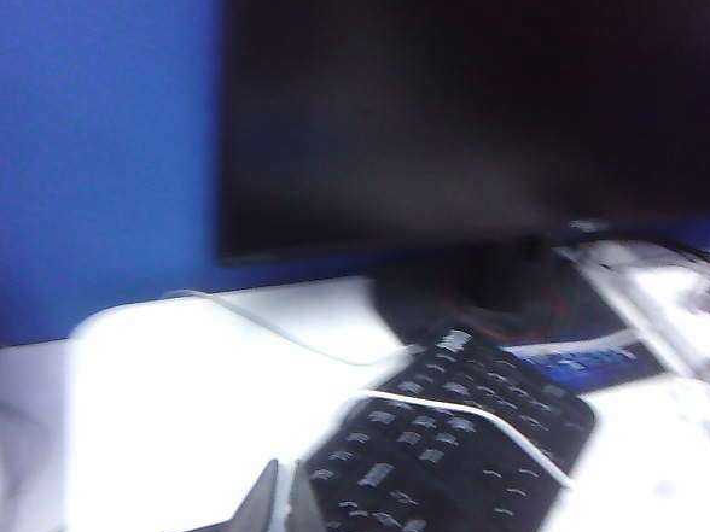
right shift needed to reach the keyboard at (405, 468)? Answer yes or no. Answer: Yes.
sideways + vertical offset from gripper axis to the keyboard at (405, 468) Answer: Right by 5.2 cm / down by 23.0 cm.
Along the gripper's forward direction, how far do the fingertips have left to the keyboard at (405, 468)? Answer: About 18.9 cm.
